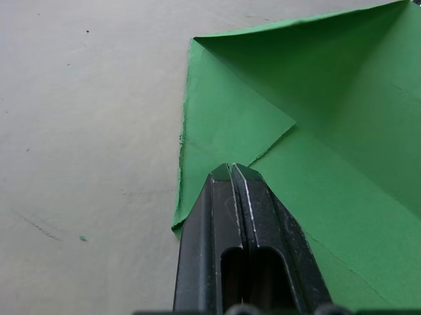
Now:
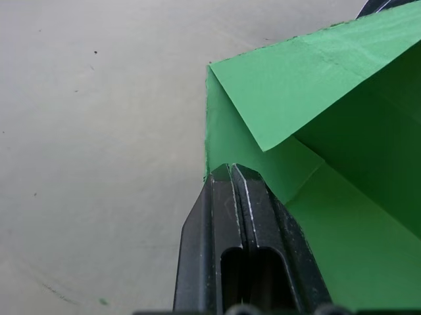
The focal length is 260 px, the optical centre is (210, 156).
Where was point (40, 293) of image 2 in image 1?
[28, 230]
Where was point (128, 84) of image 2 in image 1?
[116, 58]
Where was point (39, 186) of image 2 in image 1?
[32, 143]
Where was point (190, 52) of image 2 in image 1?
[175, 29]
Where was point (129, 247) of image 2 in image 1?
[109, 193]
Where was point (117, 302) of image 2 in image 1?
[96, 239]
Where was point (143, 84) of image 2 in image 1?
[130, 57]
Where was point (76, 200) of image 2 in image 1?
[64, 154]
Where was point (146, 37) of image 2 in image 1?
[135, 17]
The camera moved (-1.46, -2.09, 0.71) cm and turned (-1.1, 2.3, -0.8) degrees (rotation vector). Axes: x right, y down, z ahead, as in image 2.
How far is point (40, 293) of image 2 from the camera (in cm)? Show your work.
Match in image 1: (28, 230)
Lens distortion: small
Without the rotation = (28, 230) rotated by (1.1, -2.3, 0.8) degrees = (12, 224)
Shift in y = 224 − 293 = -69 px
Pixels from centre = 224 − 156 = 68 px
Depth = (focal length × move down − pixels from centre × move ahead) / shift = (260 × (-2.09) − 68 × 0.71) / (-69) = (-543.4 − 48.28) / (-69) = -591.68 / (-69) = 8.6 cm
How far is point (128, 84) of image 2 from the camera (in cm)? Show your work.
Match in image 1: (116, 58)
Lens distortion: small
Without the rotation = (116, 58) rotated by (1.1, -2.3, 0.8) degrees = (105, 49)
Shift in y = 49 − 84 = -35 px
Pixels from centre = 49 − 156 = -107 px
Depth = (focal length × move down − pixels from centre × move ahead) / shift = (260 × (-2.09) − (-107) × 0.71) / (-35) = (-543.4 − (-75.97)) / (-35) = -467.43 / (-35) = 13.4 cm
